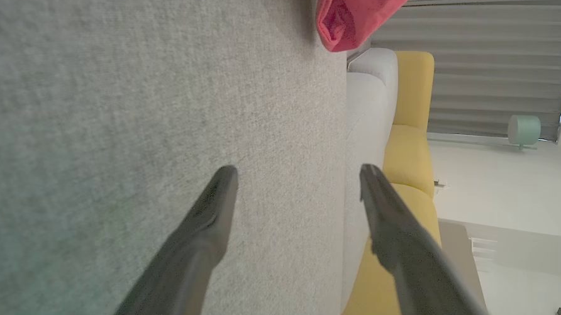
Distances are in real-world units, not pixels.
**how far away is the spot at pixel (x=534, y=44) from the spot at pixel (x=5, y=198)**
397.2 centimetres

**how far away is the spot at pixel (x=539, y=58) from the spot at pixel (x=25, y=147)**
399.7 centimetres

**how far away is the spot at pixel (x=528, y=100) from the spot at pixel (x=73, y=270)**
402.6 centimetres

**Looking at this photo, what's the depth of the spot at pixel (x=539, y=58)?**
287.6 centimetres

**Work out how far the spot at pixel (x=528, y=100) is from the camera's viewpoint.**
303.6 centimetres

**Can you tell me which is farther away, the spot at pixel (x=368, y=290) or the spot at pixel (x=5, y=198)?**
The spot at pixel (x=368, y=290)

